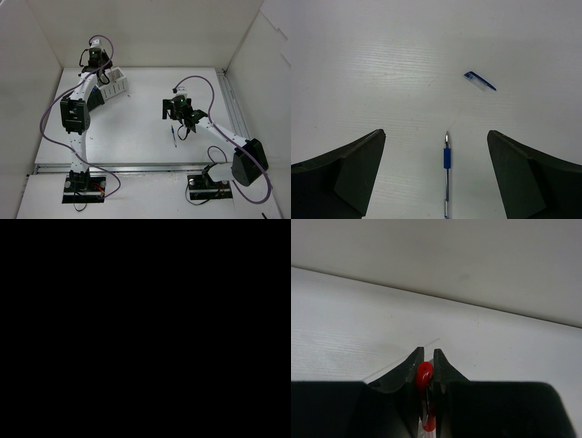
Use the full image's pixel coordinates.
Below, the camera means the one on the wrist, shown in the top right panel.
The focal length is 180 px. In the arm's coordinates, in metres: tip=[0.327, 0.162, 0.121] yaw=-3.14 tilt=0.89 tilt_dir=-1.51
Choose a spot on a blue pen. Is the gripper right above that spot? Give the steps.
Blue pen: at (447, 159)
Spot straight below the gripper: (442, 125)
Error right in the picture ≈ 0.007 m
Error up in the picture ≈ -0.049 m
Picture right, in the arm's axes = (cos(yaw), sin(yaw)) = (cos(-3.14), sin(-3.14)) = (-1.000, -0.002)
Picture up, in the arm's axes = (-sin(yaw), cos(yaw)) = (0.002, -1.000)
Move = error right × picture right + error up × picture up = 0.007 × (-1.000, -0.002) + (-0.049) × (0.002, -1.000) = (-0.007, 0.049) m
Target = tip + move = (0.327, 0.162) + (-0.007, 0.049) = (0.320, 0.211) m
Length of the move = √((-0.007)² + 0.049²) = 0.049 m
Lined up (within 0.02 m)? 0.049 ≥ 0.02, so no
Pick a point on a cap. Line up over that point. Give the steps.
Cap: at (479, 81)
Spot straight below the gripper: (442, 125)
Error right in the picture ≈ 0.055 m
Error up in the picture ≈ 0.064 m
Picture right, in the arm's axes = (cos(yaw), sin(yaw)) = (cos(-3.14), sin(-3.14)) = (-1.000, -0.002)
Picture up, in the arm's axes = (-sin(yaw), cos(yaw)) = (0.002, -1.000)
Move = error right × picture right + error up × picture up = 0.055 × (-1.000, -0.002) + 0.064 × (0.002, -1.000) = (-0.055, -0.064) m
Target = tip + move = (0.327, 0.162) + (-0.055, -0.064) = (0.272, 0.098) m
Length of the move = √((-0.055)² + (-0.064)²) = 0.084 m
Lined up already (within 0.02 m)? 0.084 ≥ 0.02, so no
